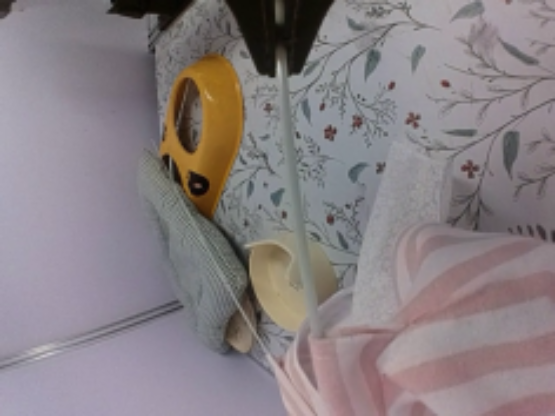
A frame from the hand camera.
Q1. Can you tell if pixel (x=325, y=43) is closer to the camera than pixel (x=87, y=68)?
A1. Yes

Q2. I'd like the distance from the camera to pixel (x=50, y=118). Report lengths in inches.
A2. 21.1 inches

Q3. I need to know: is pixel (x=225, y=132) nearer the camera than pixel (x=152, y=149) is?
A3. Yes

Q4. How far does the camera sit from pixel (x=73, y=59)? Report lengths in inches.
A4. 21.3 inches

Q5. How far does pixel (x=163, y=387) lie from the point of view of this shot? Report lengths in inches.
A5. 20.2 inches

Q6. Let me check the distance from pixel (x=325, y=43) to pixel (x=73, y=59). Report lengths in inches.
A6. 25.7 inches

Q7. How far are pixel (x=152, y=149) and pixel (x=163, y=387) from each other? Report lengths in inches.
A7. 23.0 inches

